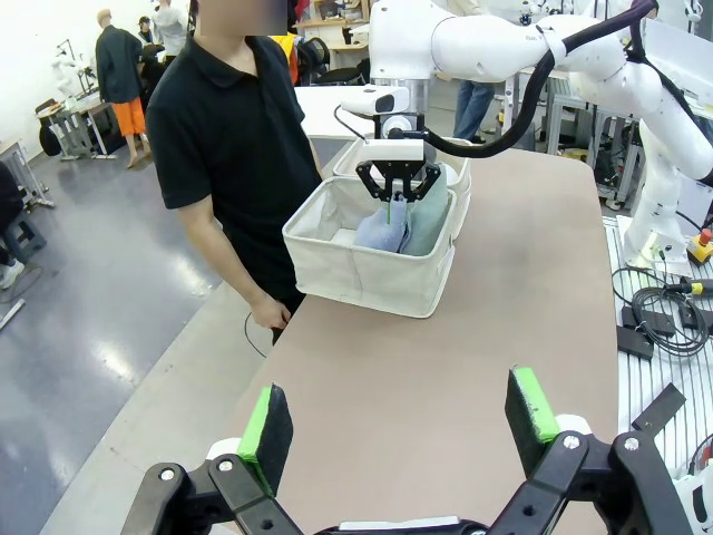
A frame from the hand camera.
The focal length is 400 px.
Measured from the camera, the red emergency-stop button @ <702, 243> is 34.3 inches away.
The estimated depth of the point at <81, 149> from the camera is 154.0 inches.
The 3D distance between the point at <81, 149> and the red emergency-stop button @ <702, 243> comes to 213.9 inches.
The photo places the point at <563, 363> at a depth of 23.7 inches.
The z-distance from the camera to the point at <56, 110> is 139.2 inches.
